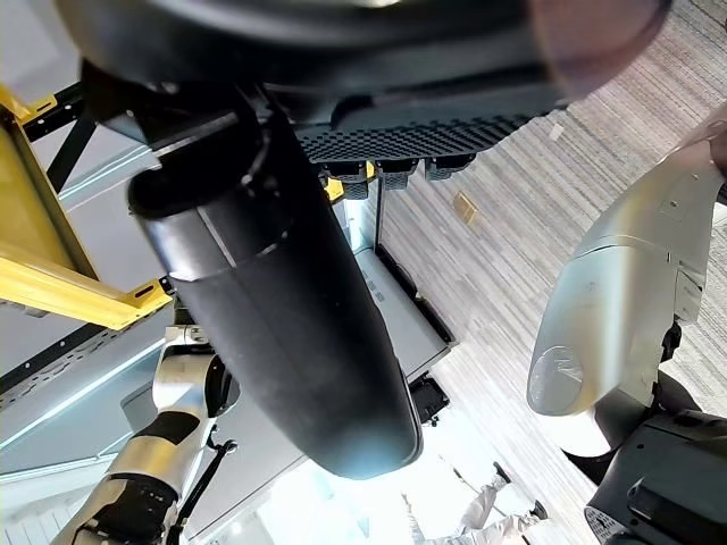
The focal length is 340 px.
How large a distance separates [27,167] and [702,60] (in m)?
1.18

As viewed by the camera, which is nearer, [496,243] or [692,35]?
[692,35]

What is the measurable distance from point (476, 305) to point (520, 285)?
0.46 m

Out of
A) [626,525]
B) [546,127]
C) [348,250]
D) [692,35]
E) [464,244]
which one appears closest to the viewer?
[348,250]

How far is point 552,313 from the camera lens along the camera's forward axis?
0.960 ft

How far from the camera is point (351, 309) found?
0.234ft

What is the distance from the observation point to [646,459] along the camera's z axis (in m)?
0.22

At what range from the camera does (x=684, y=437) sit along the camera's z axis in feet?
0.71

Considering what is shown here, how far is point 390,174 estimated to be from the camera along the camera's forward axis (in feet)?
0.49

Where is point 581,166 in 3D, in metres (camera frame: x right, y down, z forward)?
(0.538, -0.281, 0.849)

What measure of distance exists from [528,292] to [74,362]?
1350 mm

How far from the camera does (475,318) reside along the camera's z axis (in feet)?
6.18

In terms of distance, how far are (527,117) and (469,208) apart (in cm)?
136.4

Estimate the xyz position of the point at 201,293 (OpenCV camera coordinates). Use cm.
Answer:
(-3.0, 0.2, 6.3)

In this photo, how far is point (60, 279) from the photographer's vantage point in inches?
16.43

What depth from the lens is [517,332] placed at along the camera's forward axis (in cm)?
156.6

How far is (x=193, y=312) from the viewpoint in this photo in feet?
0.22

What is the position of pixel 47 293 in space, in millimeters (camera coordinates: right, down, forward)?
(-387, 16, 419)

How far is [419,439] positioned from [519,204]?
3.798 feet

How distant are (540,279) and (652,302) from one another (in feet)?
3.42

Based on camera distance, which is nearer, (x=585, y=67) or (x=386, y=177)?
(x=585, y=67)

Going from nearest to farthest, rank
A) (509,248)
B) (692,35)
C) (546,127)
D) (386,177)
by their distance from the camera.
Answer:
(386,177)
(692,35)
(546,127)
(509,248)
